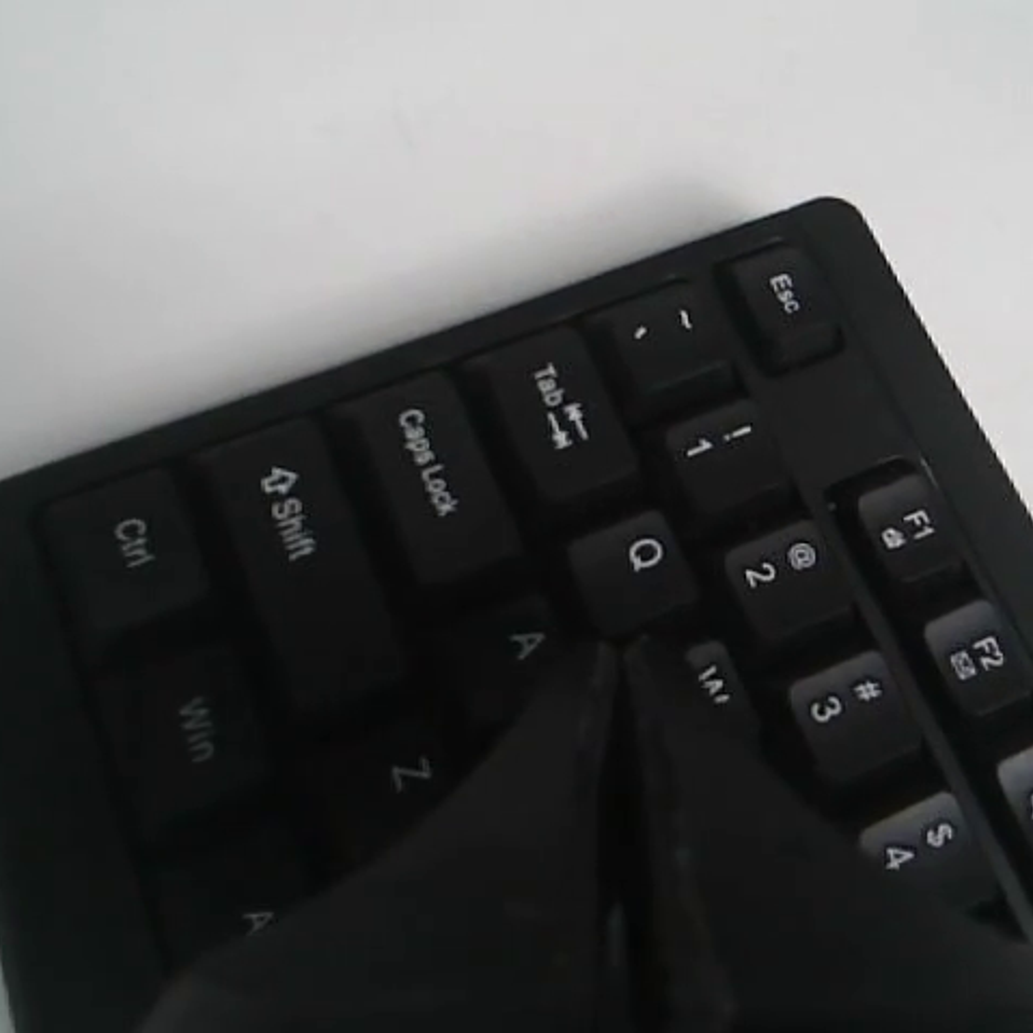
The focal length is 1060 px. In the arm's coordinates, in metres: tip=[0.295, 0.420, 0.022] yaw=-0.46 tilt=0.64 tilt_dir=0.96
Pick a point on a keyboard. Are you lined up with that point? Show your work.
Keyboard: pixel (244, 630)
Going straight down, the gripper lands at: (586, 773)
Error right in the image ≈ -0.045 m
Error up in the image ≈ 0.017 m
Image right, in the arm's axes = (cos(yaw), sin(yaw)) = (cos(-0.46), sin(-0.46)) = (0.896, -0.444)
Image up, in the arm's axes = (-sin(yaw), cos(yaw)) = (0.444, 0.896)
Move = error right * image right + error up * image up = -0.045 * (0.896, -0.444) + 0.017 * (0.444, 0.896) = (-0.033, 0.035) m
Target = tip + move = (0.295, 0.420) + (-0.033, 0.035) = (0.262, 0.455) m
Distance to move = sqrt((-0.033)^2 + 0.035^2) = 0.048 m
Lined up (within 0.02 m)? 0.048 >= 0.02, so no
